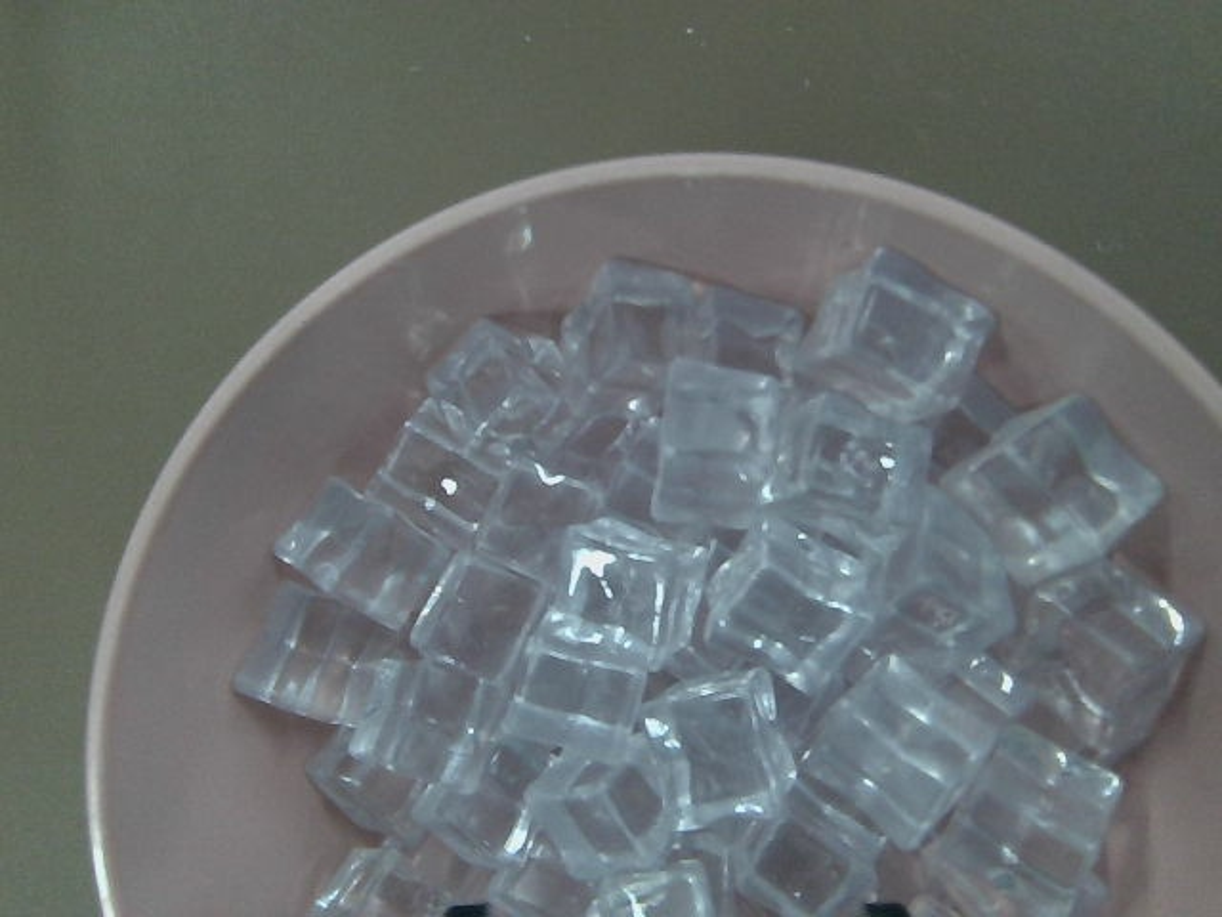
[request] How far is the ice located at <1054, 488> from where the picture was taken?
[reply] Roughly 5.9 in.
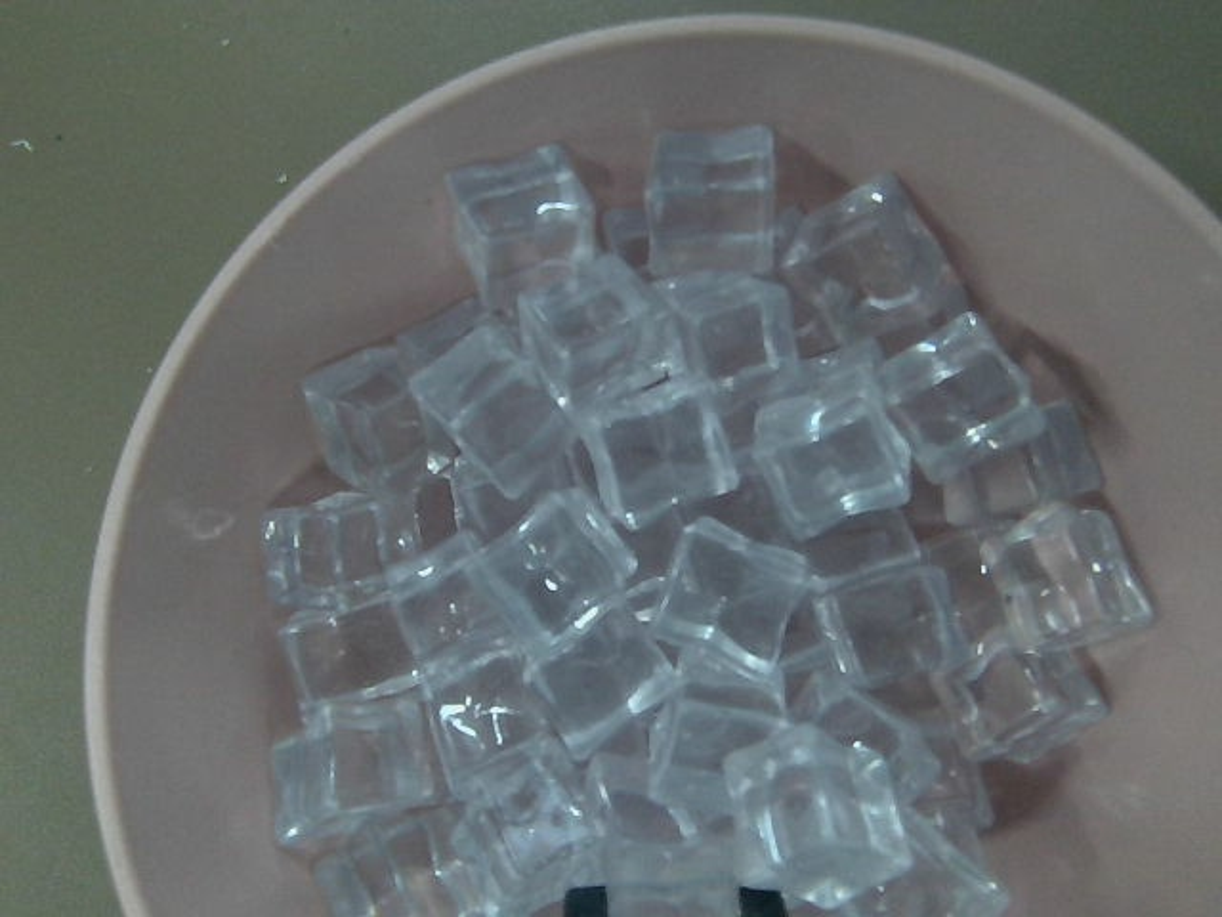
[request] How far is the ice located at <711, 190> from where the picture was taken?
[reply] Roughly 6.7 in.
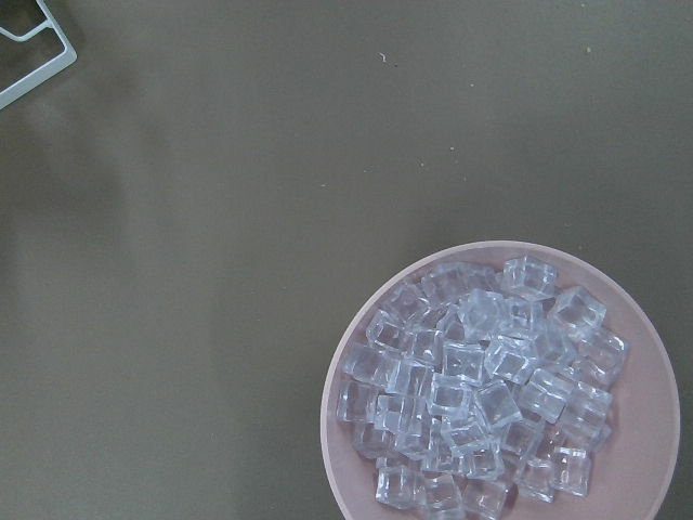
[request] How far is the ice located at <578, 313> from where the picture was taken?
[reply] Roughly 11.9 in.
